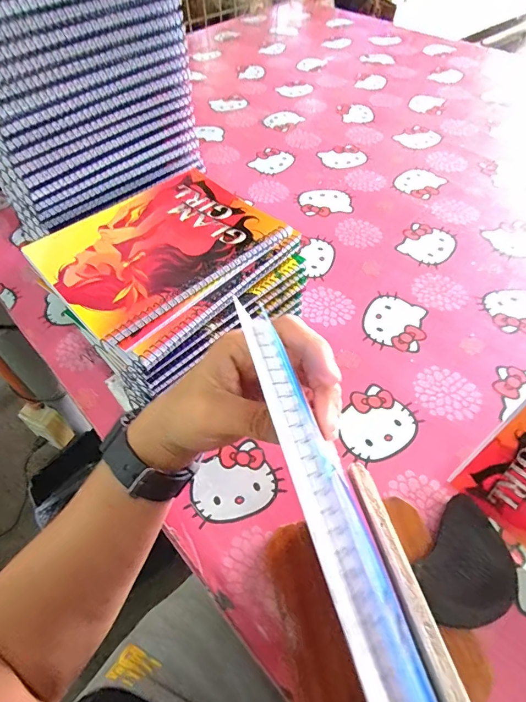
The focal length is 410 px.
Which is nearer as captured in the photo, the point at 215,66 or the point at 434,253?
the point at 434,253

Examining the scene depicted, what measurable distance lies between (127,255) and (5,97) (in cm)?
14.6

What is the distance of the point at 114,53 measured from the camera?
361mm

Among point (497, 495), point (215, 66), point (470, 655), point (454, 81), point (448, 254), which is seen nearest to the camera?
point (470, 655)

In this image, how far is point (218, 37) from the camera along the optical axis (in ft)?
3.911

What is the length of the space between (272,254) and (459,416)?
0.248 metres

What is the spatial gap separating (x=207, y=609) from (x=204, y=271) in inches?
14.17

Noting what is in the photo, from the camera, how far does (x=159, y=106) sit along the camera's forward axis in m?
0.421

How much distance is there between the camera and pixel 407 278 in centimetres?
54.2

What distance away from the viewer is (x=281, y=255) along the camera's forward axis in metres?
0.392

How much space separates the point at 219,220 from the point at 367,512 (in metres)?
0.290

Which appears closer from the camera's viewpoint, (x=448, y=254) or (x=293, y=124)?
(x=448, y=254)

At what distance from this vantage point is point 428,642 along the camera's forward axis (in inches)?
8.23

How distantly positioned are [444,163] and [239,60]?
2.090 feet

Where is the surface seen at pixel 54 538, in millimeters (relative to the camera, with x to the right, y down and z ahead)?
(-134, 121, 251)

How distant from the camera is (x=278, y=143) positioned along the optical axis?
774mm

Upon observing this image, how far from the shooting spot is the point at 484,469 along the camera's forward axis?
34.4 centimetres

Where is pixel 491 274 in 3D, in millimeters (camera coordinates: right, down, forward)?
(295, -98, 543)

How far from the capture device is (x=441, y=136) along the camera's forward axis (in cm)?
76.8

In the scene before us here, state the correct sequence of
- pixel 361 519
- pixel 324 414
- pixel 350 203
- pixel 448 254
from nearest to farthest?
1. pixel 324 414
2. pixel 361 519
3. pixel 448 254
4. pixel 350 203

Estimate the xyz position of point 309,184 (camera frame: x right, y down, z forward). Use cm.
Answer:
(7.5, -27.3, 68.4)

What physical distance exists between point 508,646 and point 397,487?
0.133 meters
